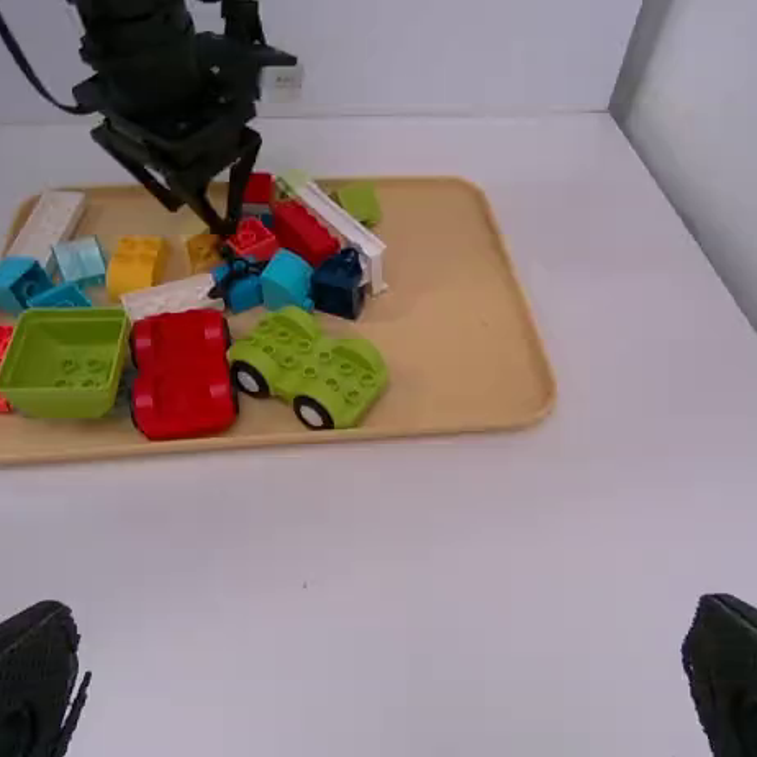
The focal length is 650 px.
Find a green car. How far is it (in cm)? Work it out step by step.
Location: (331, 379)
Edges: (248, 335), (372, 402)
Size in the image = sqrt((372 - 248)**2 + (402 - 335)**2) = 141 px
Physical size ~ 9.2 cm
Depth = focal length * physical size / size in the image = 650 * 9.2 / 141 = 42.4 cm
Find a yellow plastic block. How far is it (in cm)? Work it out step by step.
Location: (138, 259)
Edges: (108, 268), (163, 268)
Size in the image = 163 - 108 = 55 px
Physical size ~ 3.7 cm
Depth = focal length * physical size / size in the image = 650 * 3.7 / 55 = 43.7 cm
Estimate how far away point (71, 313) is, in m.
0.39
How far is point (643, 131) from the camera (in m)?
0.66
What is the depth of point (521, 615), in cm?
33.7
